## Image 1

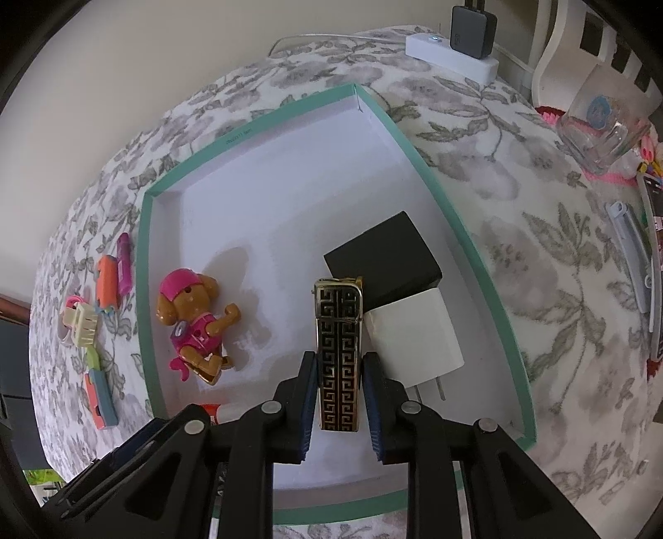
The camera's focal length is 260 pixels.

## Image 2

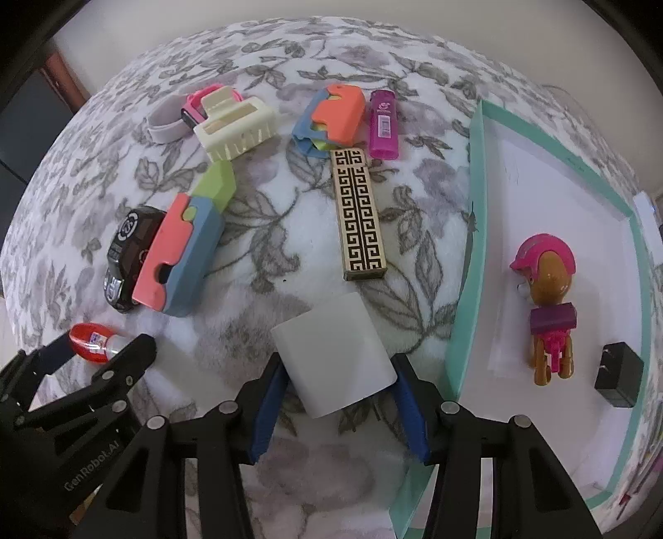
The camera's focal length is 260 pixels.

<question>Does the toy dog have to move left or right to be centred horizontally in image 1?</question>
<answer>right</answer>
